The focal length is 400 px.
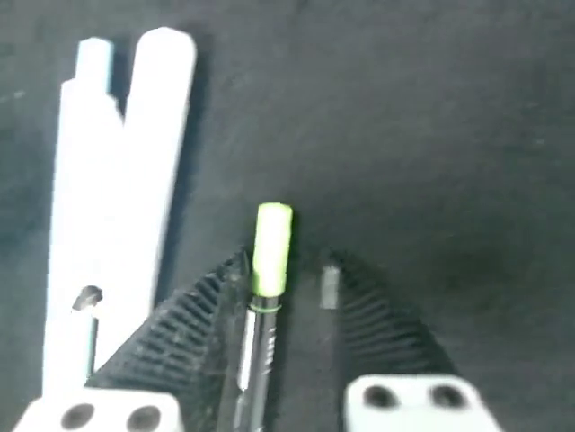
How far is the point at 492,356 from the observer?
0.450 ft

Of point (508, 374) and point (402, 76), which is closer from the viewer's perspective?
point (402, 76)

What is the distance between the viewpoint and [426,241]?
0.406ft

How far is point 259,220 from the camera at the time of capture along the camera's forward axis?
0.117 meters

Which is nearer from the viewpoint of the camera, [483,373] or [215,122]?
[215,122]

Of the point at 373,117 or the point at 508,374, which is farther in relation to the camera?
the point at 508,374

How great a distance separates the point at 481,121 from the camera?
113 millimetres

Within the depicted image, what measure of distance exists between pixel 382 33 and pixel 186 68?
51 millimetres

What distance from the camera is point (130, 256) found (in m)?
0.115

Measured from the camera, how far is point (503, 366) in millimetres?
139

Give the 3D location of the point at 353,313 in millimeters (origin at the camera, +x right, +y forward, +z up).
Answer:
(14, 100, -24)

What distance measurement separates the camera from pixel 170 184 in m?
0.110

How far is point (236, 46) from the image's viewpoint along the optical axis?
0.105 m

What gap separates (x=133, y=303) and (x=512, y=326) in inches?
4.75

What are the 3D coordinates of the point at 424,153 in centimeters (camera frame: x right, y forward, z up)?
(3.6, 11.5, 1.8)

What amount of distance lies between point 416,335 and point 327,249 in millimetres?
39

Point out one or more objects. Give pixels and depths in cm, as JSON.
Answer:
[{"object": "green-capped pen", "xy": [269, 242], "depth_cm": 11.6}]

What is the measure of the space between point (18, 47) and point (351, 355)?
0.113 m
